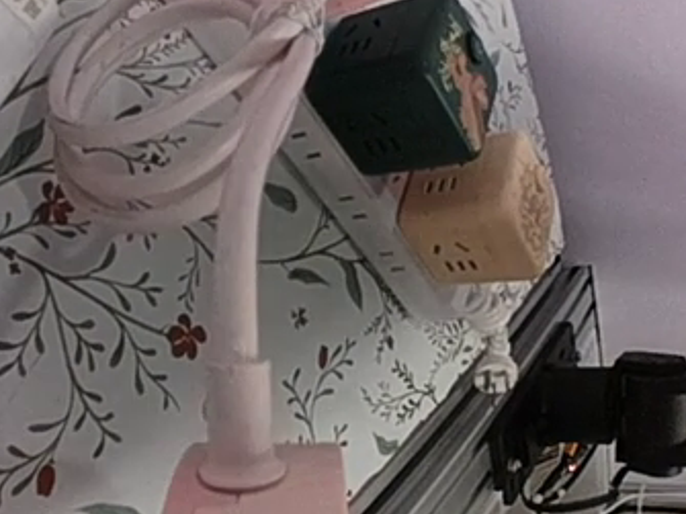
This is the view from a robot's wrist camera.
camera range to the spot at (390,136): 29.7 cm
the spot at (388,33) observed depth: 27.8 cm
the spot at (451,97) camera range: 27.8 cm
the spot at (406,408) minus the spot at (52,142) depth: 17.5 cm
the spot at (529,351) to the spot at (406,408) straight line: 20.4 cm
the spot at (529,351) camera depth: 55.8 cm
the spot at (390,136) ↔ the spot at (101,426) distance: 16.7 cm
